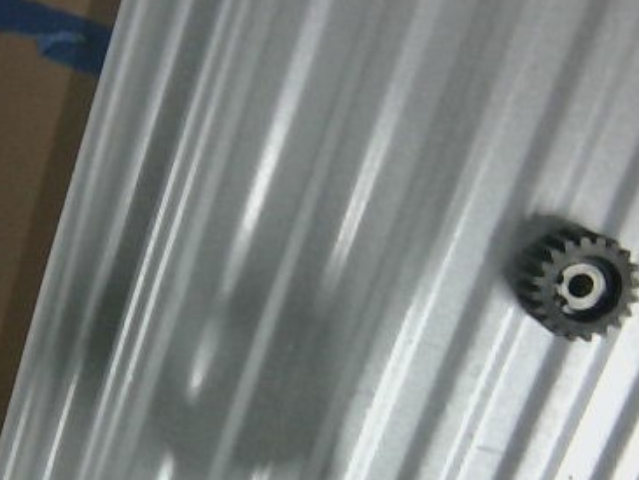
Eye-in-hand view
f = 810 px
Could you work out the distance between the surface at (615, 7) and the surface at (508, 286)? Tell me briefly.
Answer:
Roughly 0.058 meters.
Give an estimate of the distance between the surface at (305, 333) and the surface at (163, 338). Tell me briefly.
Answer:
Just about 0.030 meters.
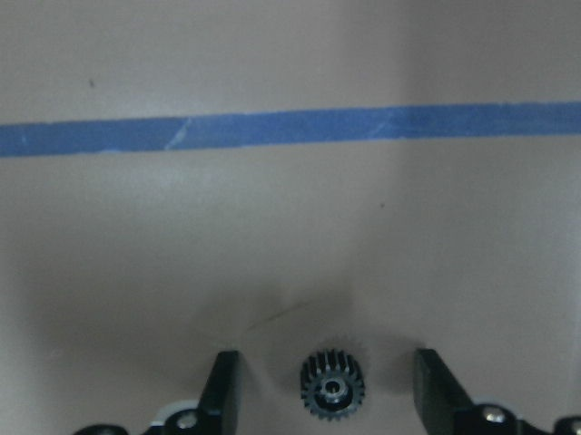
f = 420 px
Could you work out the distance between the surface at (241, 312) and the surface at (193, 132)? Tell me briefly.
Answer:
Roughly 0.062 meters.
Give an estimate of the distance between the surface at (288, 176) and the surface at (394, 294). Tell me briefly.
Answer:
Just about 0.055 meters.
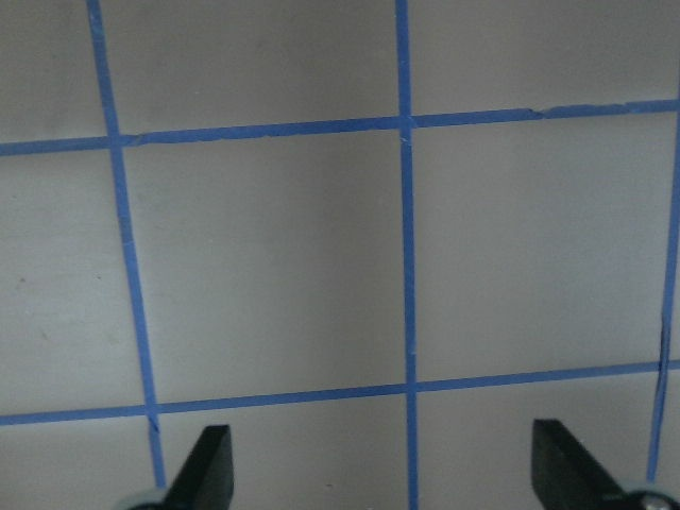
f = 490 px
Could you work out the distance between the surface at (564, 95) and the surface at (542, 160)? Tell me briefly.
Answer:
Roughly 0.056 meters.
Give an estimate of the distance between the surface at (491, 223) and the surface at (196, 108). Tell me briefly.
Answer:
Just about 0.267 meters.
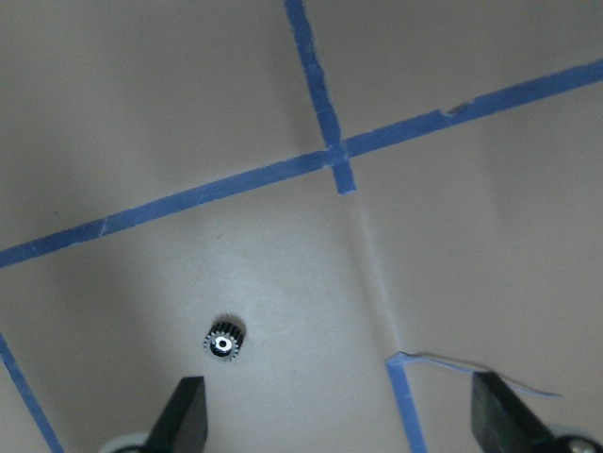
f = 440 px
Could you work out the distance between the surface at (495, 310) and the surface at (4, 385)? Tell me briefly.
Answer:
Roughly 0.317 meters.
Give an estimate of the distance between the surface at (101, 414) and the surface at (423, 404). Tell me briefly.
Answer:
Just about 0.210 meters.
